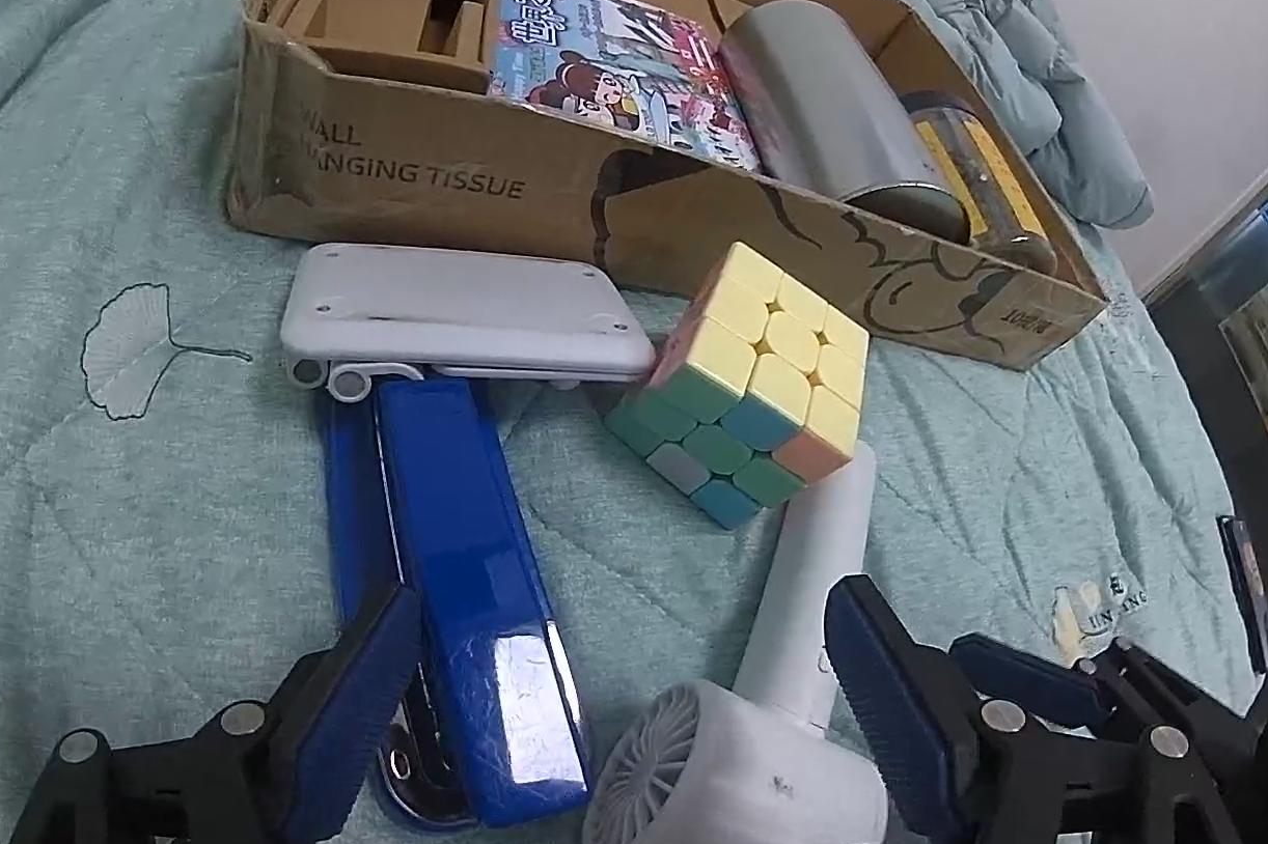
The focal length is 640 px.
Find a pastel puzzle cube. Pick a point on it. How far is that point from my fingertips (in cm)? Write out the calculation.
Where the fingertips would meet: at (621, 580), depth ≈ 13.1 cm
Pastel puzzle cube: at (746, 412), depth ≈ 17.9 cm
Ahead = object depth − fingertip depth = 17.9 − 13.1 = 4.8 cm
Right of the fingertips ≈ 3.5 cm
Down from the fingertips ≈ -3.5 cm
Straight-line distance = √(ahead² + right² + down²) = √(4.8² + 3.5² + (-3.5)²) = 6.9 cm
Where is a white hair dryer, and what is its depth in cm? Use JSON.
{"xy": [723, 806], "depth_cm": 11.6}
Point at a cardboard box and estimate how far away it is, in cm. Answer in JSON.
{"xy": [337, 160], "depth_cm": 17.6}
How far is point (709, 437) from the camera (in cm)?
19.3
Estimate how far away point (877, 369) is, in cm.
29.3
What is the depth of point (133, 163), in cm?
18.7
